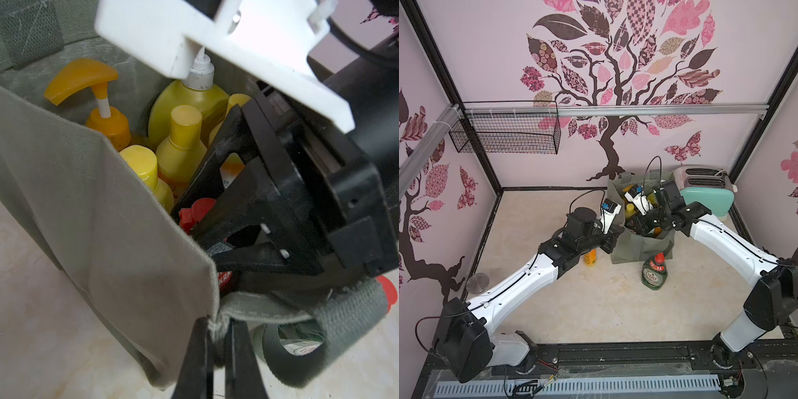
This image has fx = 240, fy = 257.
Q1. So how far away from us is the orange pump bottle at (x=107, y=121) in this picture, in inches?
A1. 8.0 inches

Q2. What move in the plane at right angles to the fingers makes the tool tip face the orange pump bottle at (x=107, y=121) head-on, in inches?
A2. Left: 3.6 inches and up: 2.0 inches

